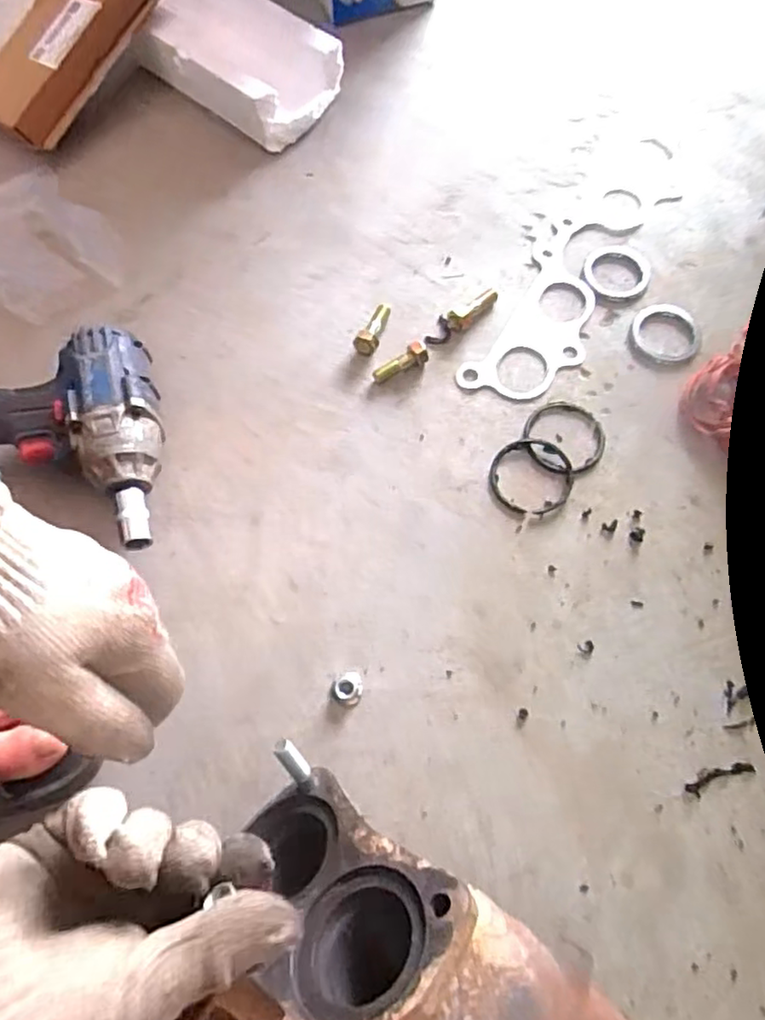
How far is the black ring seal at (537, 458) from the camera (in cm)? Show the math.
Edges: (487, 477), (574, 478)
Actual size ≈ 6.5 cm
Size in the image = sqrt((574 - 487)^2 + (478 - 477)^2) = 87 px
Focal length ≈ 630 px
Depth = focal length * actual size / size in the image = 630 * 6.5 / 87 = 47.1 cm
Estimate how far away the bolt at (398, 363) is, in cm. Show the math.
Edges: (375, 384), (426, 346)
Actual size ≈ 5.1 cm
Size in the image = sqrt((426 - 375)^2 + (384 - 346)^2) = 64 px
Depth = focal length * actual size / size in the image = 630 * 5.1 / 64 = 50.2 cm
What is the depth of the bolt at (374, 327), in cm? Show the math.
Edges: (389, 306), (358, 354)
Actual size ≈ 4.7 cm
Size in the image = sqrt((389 - 358)^2 + (354 - 306)^2) = 57 px
Depth = focal length * actual size / size in the image = 630 * 4.7 / 57 = 51.9 cm
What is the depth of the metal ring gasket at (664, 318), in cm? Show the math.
Edges: (628, 334), (698, 334)
Actual size ≈ 5.9 cm
Size in the image = 698 - 628 = 70 px
Depth = focal length * actual size / size in the image = 630 * 5.9 / 70 = 53.1 cm
